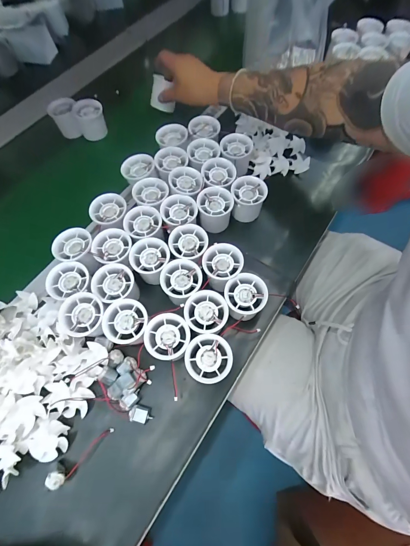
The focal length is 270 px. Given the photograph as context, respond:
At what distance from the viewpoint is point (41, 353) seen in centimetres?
33.9

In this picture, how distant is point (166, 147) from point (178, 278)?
0.241 metres

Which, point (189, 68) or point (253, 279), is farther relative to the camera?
point (189, 68)

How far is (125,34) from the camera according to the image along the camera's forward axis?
656mm

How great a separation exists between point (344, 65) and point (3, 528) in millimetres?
701

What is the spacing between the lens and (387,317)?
31.9cm

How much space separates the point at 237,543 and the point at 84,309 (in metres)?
0.955

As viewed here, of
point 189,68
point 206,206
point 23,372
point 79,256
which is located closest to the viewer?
point 23,372

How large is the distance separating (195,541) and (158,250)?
0.950m

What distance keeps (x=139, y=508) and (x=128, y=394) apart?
0.126 m

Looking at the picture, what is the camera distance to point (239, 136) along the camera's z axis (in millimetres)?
471

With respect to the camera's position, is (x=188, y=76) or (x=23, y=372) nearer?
(x=23, y=372)

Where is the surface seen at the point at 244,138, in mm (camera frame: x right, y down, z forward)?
(70, -238, 474)

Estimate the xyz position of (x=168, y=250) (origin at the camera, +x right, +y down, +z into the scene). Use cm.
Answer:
(-5.2, -3.2, 38.3)

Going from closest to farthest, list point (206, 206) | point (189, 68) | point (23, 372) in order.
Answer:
point (23, 372) → point (206, 206) → point (189, 68)

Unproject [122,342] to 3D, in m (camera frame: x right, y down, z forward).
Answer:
(-0.104, 0.087, 0.336)

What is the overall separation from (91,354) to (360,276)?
490mm

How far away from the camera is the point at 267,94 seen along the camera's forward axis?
41.4cm

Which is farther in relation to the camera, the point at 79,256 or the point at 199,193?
the point at 199,193

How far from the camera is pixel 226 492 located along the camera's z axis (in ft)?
2.838

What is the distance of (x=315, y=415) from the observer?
42.1 centimetres

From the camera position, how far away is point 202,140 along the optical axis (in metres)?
0.473

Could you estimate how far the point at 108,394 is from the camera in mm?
340
